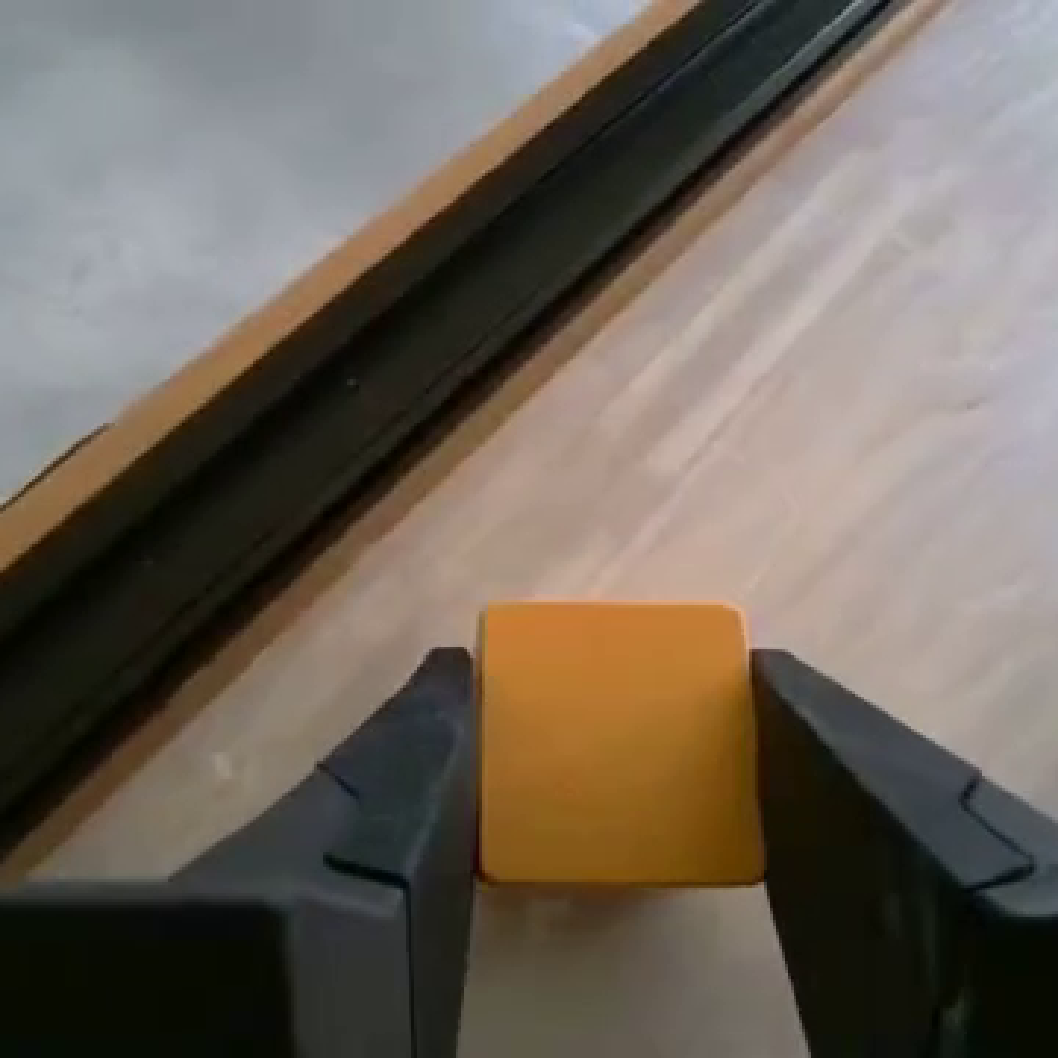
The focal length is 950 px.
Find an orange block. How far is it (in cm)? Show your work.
Position in the image: (615, 677)
Endpoints: (621, 603), (621, 883)
Size in pixels = 883 - 603 = 280 px
Physical size: about 2.7 cm
Distance = focal length * physical size / size in pixels = 950 * 2.7 / 280 = 9.2 cm
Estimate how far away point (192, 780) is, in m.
0.12
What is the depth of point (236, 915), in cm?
3.7
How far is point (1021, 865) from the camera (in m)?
0.06
